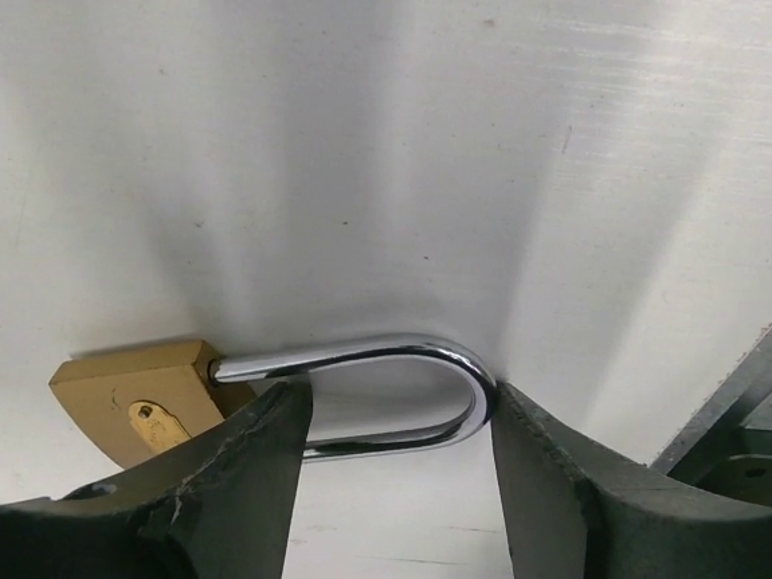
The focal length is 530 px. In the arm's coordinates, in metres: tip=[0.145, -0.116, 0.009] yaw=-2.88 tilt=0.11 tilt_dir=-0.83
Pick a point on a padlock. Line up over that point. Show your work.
Padlock: pixel (140, 402)
Where the gripper would land: (395, 390)
Gap right in the image ≈ -0.066 m
Gap up in the image ≈ 0.007 m (measured in the arm's xy plane; from this camera angle, the point appears below the landing spot)
Image right, in the arm's axes = (cos(yaw), sin(yaw)) = (cos(-2.88), sin(-2.88)) = (-0.966, -0.259)
Image up, in the arm's axes = (-sin(yaw), cos(yaw)) = (0.259, -0.966)
Move = gap right × image right + gap up × image up = -0.066 × (-0.966, -0.259) + 0.007 × (0.259, -0.966) = (0.066, 0.010) m
New position = tip + move = (0.145, -0.116) + (0.066, 0.010) = (0.211, -0.106) m
Length of the move = √(0.066² + 0.010²) = 0.067 m
Lined up to begin with (within 0.02 m)? 0.067 ≥ 0.02, so no
